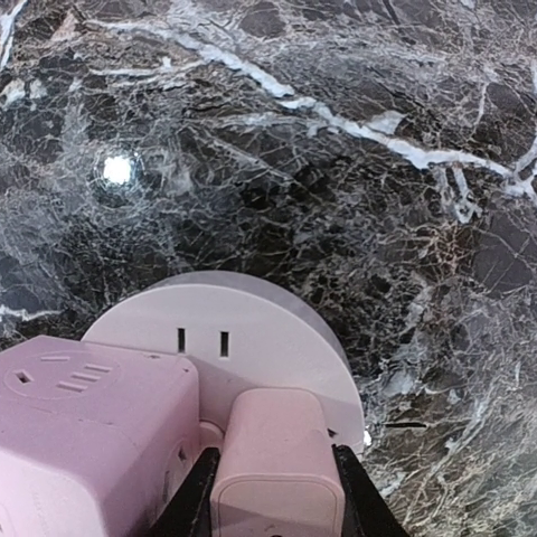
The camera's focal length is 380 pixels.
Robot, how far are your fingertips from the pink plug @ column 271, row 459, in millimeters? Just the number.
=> 24
